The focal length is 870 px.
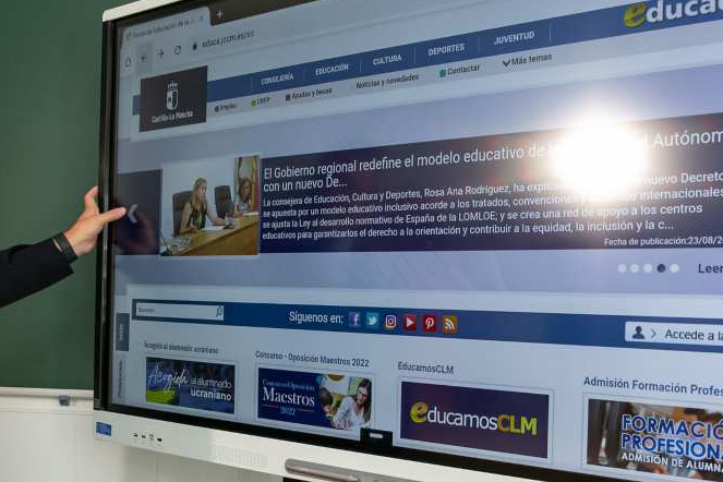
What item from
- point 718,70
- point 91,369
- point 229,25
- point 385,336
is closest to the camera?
point 718,70

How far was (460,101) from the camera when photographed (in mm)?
1447

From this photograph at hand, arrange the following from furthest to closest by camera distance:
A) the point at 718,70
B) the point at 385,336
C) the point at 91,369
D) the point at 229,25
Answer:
the point at 91,369 > the point at 229,25 > the point at 385,336 > the point at 718,70

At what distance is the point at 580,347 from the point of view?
1288 millimetres

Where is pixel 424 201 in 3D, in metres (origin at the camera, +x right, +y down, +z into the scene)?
(0.10, -0.06, 1.47)

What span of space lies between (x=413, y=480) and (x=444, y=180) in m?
0.50

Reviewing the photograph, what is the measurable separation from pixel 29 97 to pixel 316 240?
1.14 m

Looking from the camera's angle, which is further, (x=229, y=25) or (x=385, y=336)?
(x=229, y=25)

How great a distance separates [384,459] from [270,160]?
0.61m

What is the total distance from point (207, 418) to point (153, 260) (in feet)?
1.22

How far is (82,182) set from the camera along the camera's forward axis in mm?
2302

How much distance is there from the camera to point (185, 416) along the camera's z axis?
1760 mm

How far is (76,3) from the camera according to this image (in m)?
2.32

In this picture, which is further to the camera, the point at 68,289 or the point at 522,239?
the point at 68,289

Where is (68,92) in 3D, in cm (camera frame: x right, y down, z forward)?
(-79, -40, 231)

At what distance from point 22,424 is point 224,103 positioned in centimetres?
110

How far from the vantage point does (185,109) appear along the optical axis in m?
1.82

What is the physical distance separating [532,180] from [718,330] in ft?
1.13

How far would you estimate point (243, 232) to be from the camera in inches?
66.9

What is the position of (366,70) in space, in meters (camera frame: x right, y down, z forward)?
(0.01, -0.30, 1.56)

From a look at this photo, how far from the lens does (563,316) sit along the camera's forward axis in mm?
1307

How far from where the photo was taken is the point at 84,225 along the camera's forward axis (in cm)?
193

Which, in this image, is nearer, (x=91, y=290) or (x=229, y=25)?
(x=229, y=25)
